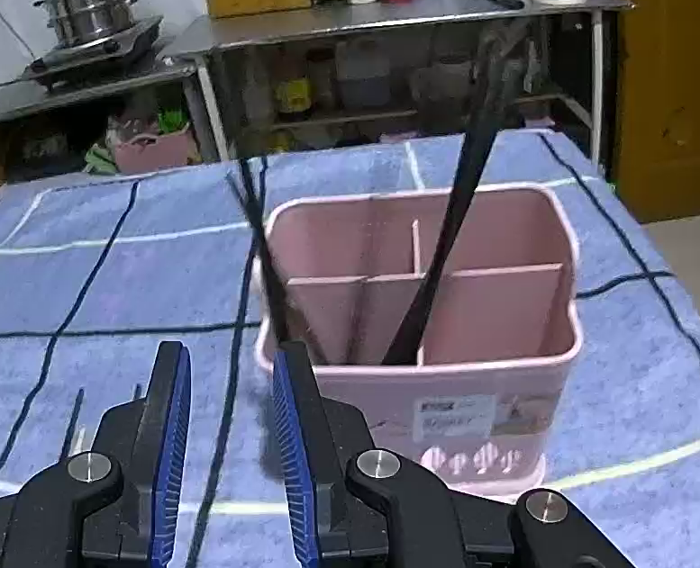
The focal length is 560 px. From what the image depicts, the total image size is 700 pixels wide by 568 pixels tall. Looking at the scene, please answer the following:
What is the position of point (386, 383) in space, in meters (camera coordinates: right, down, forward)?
(0.017, 0.043, 0.236)

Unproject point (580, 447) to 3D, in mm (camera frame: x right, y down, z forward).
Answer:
(141, 98, 303)

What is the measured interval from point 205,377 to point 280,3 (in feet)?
4.517

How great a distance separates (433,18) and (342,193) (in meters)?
0.796

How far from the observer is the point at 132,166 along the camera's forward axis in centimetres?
132.4

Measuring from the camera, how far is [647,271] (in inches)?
15.98

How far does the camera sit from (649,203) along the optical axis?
5.151 feet

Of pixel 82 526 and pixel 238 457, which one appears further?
pixel 238 457

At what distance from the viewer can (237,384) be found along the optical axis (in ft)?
1.230

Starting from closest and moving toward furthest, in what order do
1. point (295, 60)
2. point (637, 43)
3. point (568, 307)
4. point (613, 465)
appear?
1. point (568, 307)
2. point (613, 465)
3. point (637, 43)
4. point (295, 60)

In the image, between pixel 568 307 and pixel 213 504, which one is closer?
pixel 568 307

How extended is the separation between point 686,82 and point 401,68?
35.01 inches

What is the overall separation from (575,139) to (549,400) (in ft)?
4.521

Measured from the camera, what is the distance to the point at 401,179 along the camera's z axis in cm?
58.0

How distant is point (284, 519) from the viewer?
11.46 inches

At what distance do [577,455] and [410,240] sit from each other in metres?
0.163

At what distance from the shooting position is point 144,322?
0.437 metres

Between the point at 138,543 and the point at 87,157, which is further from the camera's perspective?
the point at 87,157

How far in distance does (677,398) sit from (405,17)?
1119 mm

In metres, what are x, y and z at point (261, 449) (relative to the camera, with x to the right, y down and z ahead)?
(-0.051, 0.103, 0.331)

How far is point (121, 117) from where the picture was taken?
1326 mm

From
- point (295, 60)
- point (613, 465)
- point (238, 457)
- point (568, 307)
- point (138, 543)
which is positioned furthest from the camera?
point (295, 60)

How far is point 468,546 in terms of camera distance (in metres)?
0.074
